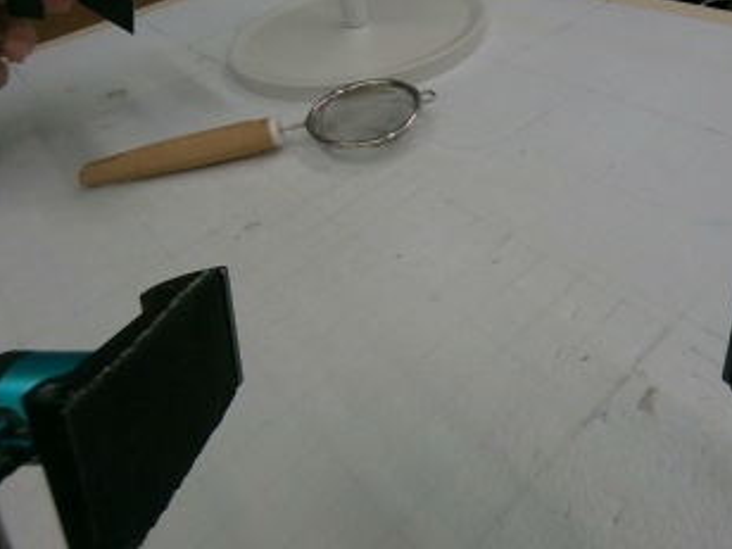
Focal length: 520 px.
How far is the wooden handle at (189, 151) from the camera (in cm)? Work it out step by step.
Physical size ≈ 12.3 cm
Edge pixels: (79, 179), (278, 130)
Size in pixels = √((278 - 79)² + (179 - 130)²) = 205 px
Depth = focal length × physical size / size in pixels = 520 × 12.3 / 205 = 31.2 cm
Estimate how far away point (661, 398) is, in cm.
17.1
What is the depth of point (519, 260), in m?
0.22
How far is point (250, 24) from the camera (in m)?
0.45
